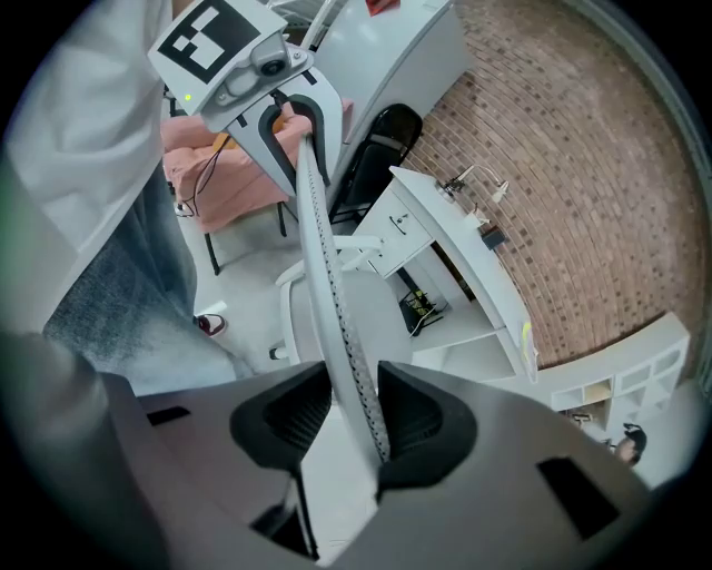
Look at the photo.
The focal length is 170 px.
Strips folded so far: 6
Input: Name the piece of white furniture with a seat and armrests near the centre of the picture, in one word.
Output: Chair
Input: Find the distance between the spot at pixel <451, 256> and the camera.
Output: 657 mm.
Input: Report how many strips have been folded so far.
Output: So far, 6 strips have been folded.
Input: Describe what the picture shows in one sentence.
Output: A wide-angle view shows a gripper's jaws holding a long, thin, pale strip, with another gripper at the top, a person in jeans on the left, and white furniture in front of a brick wall.
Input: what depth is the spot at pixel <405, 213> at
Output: 723 mm.
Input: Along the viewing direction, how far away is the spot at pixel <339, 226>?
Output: 1385 mm.
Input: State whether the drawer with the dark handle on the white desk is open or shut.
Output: The drawer is shut.
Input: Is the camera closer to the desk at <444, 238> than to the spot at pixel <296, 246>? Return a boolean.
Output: True
